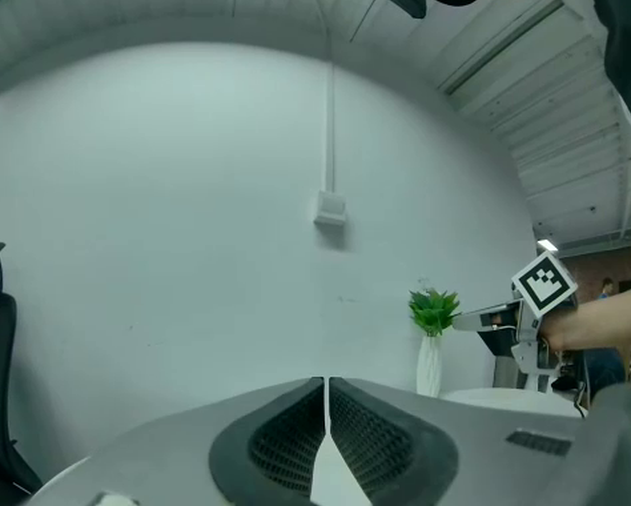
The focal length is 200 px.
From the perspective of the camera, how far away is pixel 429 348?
1.586 feet

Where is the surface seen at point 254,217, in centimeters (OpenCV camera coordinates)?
(-16.8, -10.1, 55.3)

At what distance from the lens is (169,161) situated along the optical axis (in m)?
0.514

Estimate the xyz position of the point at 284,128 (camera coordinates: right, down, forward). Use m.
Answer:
(-0.107, -0.429, 0.645)

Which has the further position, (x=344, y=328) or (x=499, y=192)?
(x=499, y=192)

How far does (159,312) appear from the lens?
424 mm

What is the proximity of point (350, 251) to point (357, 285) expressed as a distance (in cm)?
10.9

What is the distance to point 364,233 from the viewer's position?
644 mm

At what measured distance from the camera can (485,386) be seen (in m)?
0.695

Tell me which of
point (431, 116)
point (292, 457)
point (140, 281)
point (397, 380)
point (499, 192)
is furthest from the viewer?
point (499, 192)

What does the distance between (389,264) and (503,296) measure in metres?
0.859

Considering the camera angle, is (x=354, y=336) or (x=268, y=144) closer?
(x=354, y=336)

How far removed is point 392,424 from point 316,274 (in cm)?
51.5

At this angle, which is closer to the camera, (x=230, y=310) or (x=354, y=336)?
(x=230, y=310)

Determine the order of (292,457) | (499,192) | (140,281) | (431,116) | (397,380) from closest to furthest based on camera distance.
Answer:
(292,457), (140,281), (397,380), (431,116), (499,192)

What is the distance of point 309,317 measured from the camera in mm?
533

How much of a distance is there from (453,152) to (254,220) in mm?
1105

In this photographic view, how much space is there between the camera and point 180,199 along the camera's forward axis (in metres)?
0.503

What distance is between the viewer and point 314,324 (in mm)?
534

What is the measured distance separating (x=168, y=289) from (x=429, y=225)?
2.982ft

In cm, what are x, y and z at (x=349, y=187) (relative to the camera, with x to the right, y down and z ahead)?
(11.2, -22.3, 66.5)

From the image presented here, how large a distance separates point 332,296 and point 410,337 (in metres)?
0.332

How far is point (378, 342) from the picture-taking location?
0.577 m
